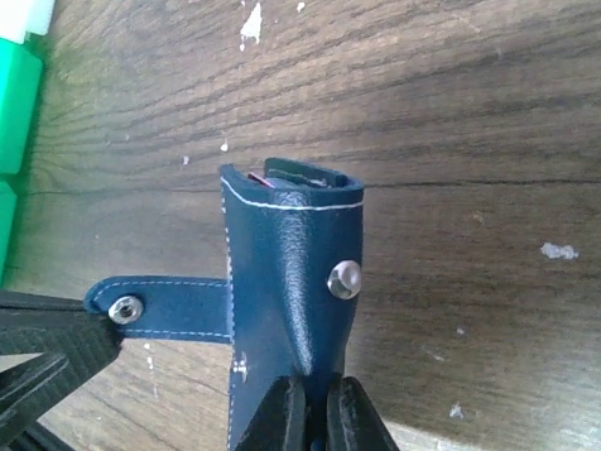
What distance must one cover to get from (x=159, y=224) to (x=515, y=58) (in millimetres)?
203

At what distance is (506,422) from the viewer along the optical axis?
0.474 ft

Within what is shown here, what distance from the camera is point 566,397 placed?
13.4cm

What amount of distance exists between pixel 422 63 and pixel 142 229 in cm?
19.3

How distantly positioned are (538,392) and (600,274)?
0.124ft

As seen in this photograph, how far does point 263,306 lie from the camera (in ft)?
0.325

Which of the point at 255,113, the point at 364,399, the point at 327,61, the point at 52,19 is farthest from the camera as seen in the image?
the point at 52,19

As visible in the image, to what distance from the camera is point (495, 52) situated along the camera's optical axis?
15.1 cm

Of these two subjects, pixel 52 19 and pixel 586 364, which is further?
pixel 52 19

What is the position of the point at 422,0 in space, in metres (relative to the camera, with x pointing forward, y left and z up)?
(0.170, -0.042, 0.078)

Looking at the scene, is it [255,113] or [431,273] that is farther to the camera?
[255,113]

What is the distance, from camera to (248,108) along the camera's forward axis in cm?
23.1

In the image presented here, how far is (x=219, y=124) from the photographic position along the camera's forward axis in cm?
24.6

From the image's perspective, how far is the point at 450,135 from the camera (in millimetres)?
161

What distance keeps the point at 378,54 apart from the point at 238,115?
0.080 m

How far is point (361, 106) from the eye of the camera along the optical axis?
0.186 metres

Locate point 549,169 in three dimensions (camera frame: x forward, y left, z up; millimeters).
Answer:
(139, -71, 16)

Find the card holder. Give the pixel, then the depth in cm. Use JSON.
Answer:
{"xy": [285, 281], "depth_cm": 8.3}

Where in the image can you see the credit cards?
(256, 177)
